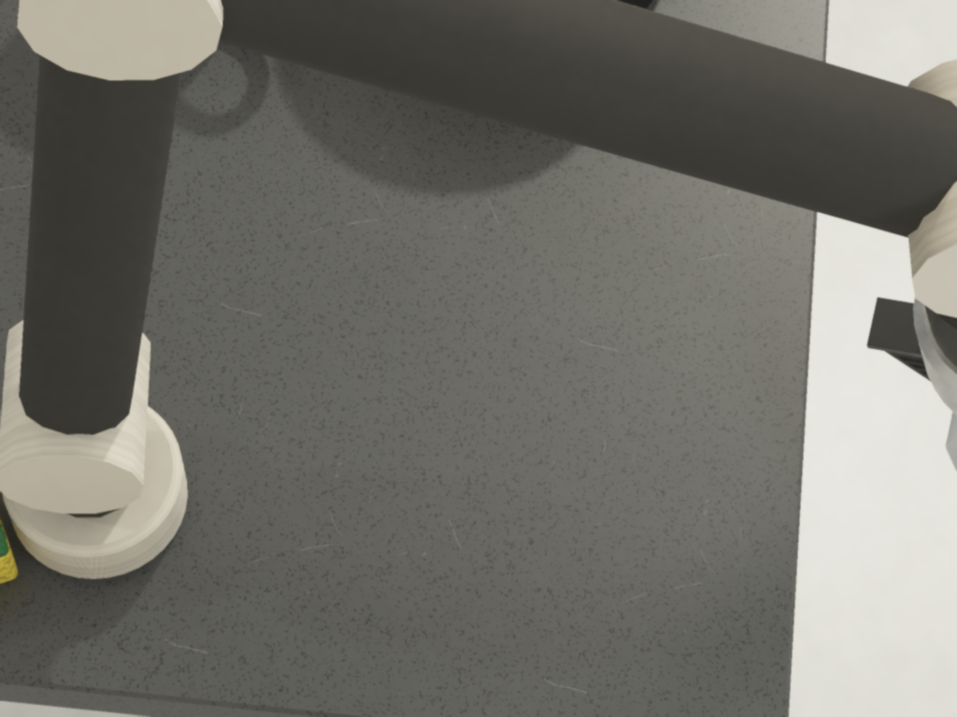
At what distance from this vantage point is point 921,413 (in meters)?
2.188

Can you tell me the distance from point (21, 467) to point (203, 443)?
0.148 metres

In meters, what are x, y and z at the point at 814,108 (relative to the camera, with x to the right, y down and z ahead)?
(0.110, -0.082, 0.871)

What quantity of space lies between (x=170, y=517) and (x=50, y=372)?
16.2cm

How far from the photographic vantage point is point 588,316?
4.305 ft

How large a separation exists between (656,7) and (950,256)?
538 mm

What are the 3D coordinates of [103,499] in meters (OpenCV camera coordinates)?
(-0.166, 0.062, 1.177)

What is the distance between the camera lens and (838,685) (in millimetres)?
2083

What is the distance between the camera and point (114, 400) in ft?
3.685

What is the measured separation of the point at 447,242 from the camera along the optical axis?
1.329 m

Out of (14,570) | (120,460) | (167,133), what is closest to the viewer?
(167,133)

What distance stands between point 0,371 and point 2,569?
112 millimetres

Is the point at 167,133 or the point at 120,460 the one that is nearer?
the point at 167,133

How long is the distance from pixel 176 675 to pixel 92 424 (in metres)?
0.153

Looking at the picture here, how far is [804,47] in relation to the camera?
4.536 feet

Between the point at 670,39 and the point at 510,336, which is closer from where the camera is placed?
the point at 670,39

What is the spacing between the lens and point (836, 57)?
233.9 centimetres

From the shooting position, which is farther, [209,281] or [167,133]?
[209,281]

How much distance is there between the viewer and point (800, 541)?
2.137 meters

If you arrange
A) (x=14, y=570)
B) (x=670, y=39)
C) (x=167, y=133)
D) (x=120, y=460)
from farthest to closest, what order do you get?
(x=14, y=570)
(x=120, y=460)
(x=167, y=133)
(x=670, y=39)

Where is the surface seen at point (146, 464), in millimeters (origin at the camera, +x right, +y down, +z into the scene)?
(-154, 49, 1236)

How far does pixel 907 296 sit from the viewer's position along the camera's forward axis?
7.334 feet

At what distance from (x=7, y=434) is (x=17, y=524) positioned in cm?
8.4
